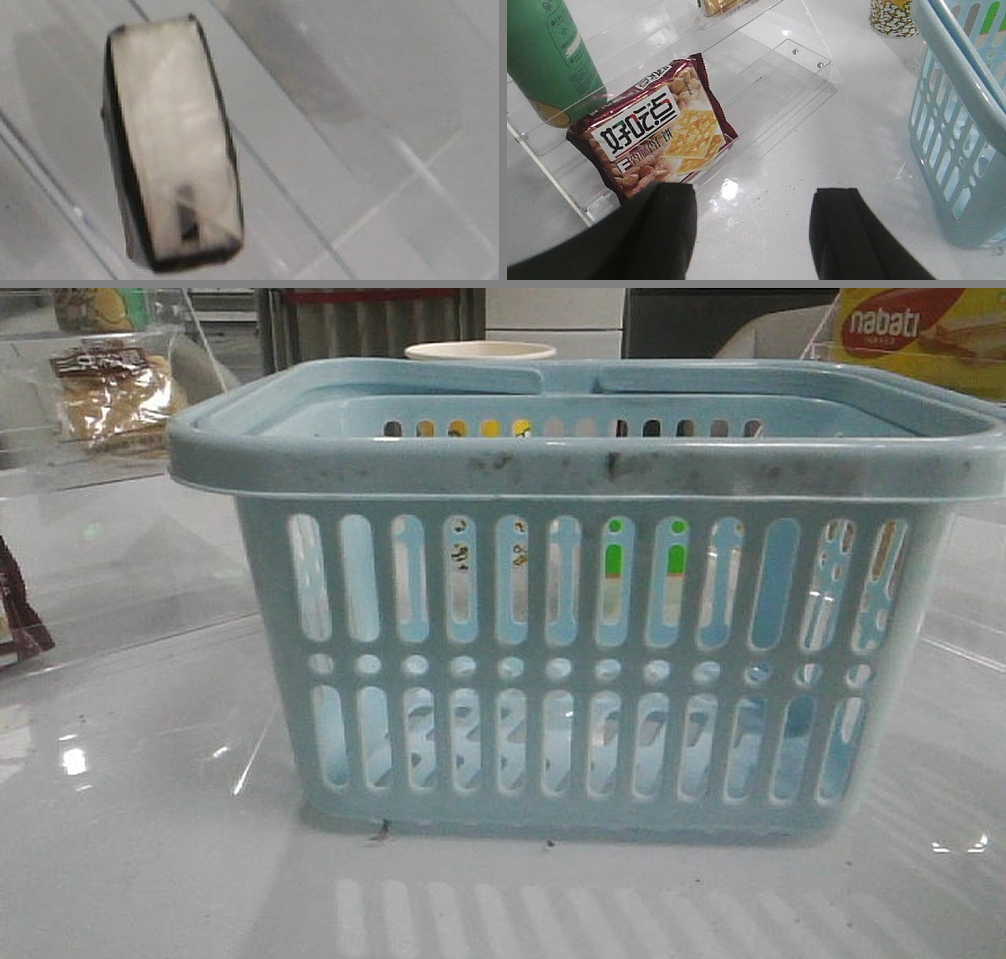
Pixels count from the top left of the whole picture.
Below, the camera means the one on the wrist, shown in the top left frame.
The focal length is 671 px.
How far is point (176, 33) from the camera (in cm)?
15.5
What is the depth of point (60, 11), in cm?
30.6
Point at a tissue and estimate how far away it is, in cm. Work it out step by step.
Position in the image: (171, 147)
Endpoints: (149, 23), (193, 268)
Size in pixels = √((193 - 149)² + (268 - 23)²) = 249 px
Real size ≈ 5.7 cm
Distance = focal length × real size / size in pixels = 671 × 5.7 / 249 = 15.4 cm
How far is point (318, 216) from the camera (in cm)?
31.0
